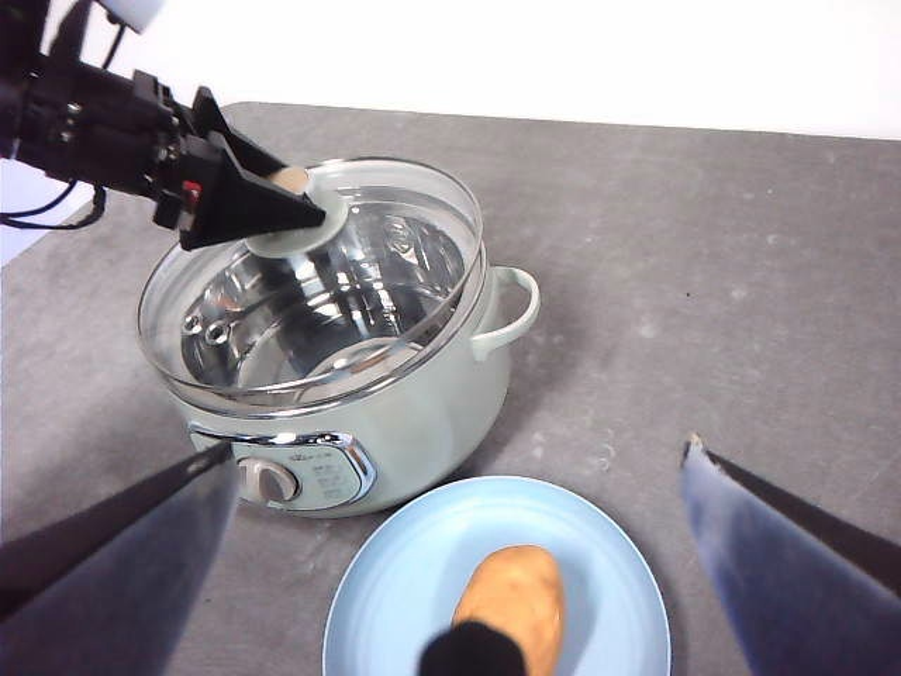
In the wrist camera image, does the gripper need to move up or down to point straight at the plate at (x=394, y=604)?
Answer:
down
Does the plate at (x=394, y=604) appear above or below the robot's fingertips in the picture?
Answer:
below
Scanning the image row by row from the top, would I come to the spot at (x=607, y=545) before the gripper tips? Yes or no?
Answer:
no
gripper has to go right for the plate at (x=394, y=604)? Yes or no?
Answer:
no
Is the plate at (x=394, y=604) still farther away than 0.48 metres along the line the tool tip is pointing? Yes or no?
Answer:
no
